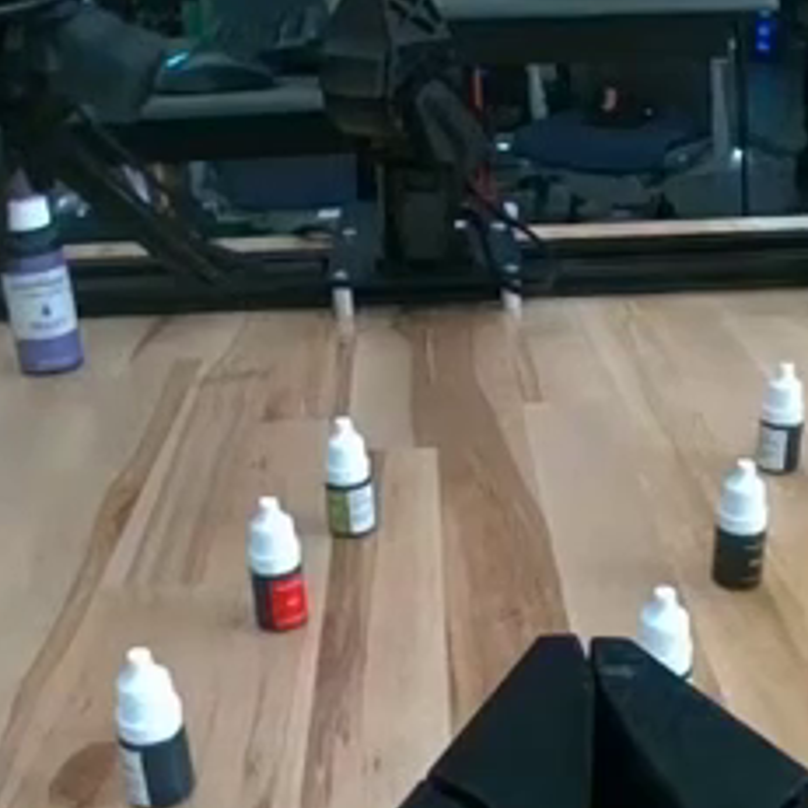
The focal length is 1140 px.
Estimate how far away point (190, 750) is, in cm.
35.1
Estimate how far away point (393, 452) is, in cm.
53.6
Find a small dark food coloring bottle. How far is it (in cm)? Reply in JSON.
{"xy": [155, 732], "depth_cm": 31.9}
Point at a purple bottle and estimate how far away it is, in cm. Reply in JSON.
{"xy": [36, 278], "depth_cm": 62.0}
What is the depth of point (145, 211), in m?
0.702
